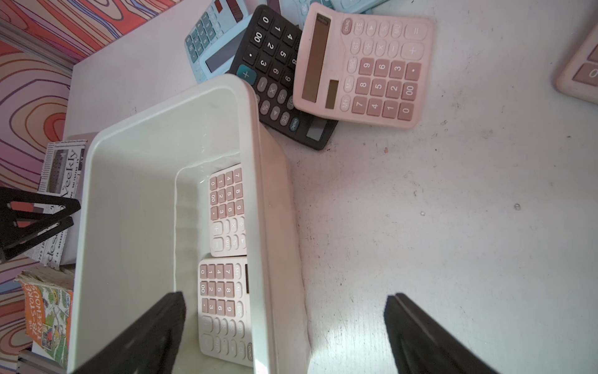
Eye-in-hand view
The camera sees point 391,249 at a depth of 9.3 inches.
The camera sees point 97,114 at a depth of 20.5 inches.
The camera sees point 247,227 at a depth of 5.9 inches.
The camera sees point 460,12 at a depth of 9.6 inches.
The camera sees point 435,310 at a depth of 8.4 inches.
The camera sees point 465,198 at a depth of 8.5 inches.
